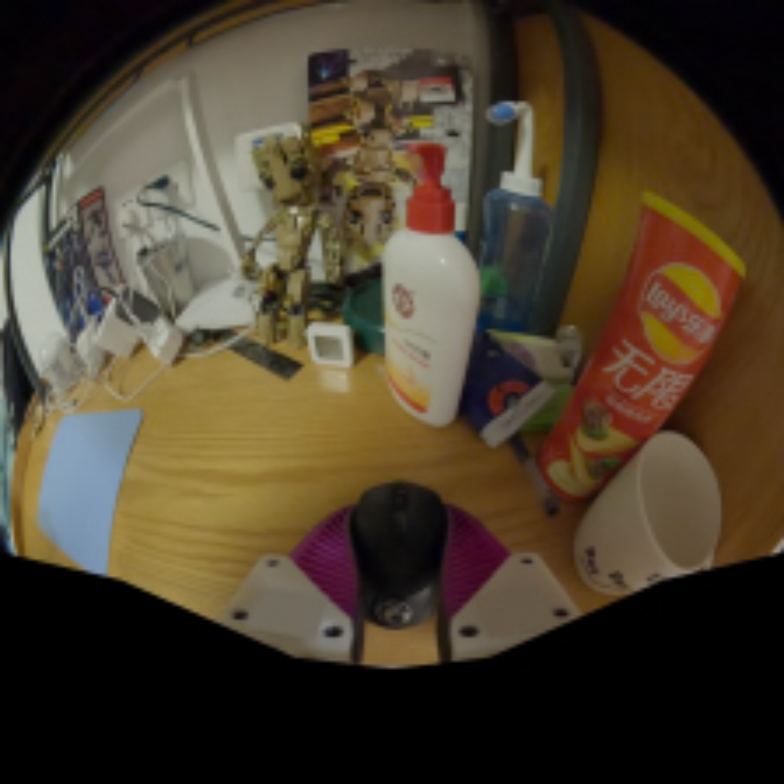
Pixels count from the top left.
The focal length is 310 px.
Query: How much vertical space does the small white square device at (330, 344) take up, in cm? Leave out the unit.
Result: 4.2
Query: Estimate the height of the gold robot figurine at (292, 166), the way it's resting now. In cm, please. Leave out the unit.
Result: 21.3
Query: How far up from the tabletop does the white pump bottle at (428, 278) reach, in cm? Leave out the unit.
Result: 18.9
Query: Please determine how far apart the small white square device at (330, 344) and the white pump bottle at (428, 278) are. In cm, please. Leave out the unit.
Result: 15.2
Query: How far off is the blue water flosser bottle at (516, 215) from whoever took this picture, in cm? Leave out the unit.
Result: 22.5
